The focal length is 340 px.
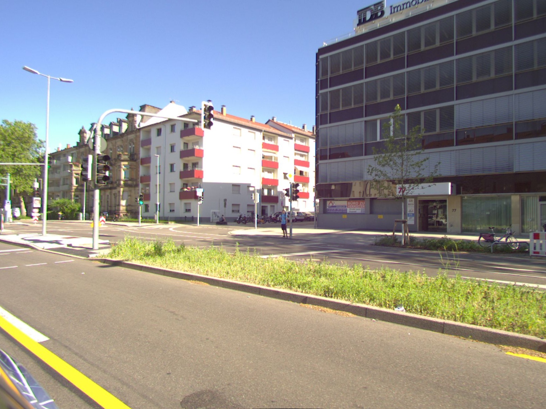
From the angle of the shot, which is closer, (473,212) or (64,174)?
(473,212)

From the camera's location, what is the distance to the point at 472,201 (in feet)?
79.6

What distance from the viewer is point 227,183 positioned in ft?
160

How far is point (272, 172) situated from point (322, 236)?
33.3 m

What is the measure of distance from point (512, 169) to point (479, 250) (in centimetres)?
1028

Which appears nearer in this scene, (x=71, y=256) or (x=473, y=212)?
(x=71, y=256)

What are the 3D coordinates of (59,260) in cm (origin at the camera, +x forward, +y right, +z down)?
(1099, -665, 171)

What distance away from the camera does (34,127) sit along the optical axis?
73.0 m

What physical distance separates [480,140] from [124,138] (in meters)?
52.6

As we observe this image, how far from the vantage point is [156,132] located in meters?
52.0

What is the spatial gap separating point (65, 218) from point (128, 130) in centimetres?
2168

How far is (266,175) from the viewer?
55.5 meters

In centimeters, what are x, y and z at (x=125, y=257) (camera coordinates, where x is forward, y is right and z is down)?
(1002, -425, 148)

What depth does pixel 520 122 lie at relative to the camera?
21.7 meters

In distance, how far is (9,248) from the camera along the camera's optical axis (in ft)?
50.1

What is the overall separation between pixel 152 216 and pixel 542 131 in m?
47.0

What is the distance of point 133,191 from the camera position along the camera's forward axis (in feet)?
180

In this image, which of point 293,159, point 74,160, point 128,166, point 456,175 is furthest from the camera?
point 74,160

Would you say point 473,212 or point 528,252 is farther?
point 473,212

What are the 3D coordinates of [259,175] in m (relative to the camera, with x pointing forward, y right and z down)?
(53.26, -2.05, -4.42)

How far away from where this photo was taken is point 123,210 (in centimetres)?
5435

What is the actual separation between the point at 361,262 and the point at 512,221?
18.1 meters

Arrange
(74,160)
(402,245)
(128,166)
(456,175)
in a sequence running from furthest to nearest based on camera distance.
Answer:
(74,160), (128,166), (456,175), (402,245)
